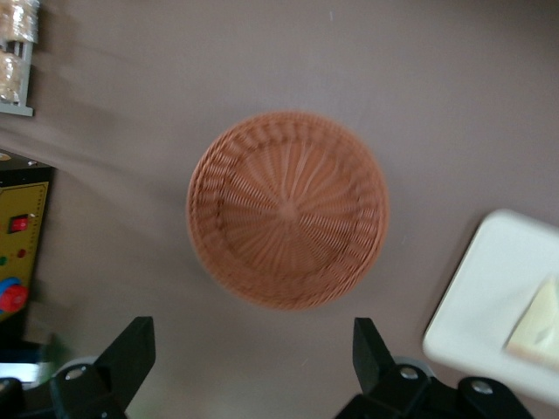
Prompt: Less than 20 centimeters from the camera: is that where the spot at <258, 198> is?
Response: nope

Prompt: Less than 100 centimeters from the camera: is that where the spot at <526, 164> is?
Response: yep

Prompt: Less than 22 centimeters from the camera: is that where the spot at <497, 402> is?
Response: yep

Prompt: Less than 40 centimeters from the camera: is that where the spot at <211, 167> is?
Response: nope

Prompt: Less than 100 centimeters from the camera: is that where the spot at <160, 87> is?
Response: yep

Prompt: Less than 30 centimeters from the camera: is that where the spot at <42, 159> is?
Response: nope

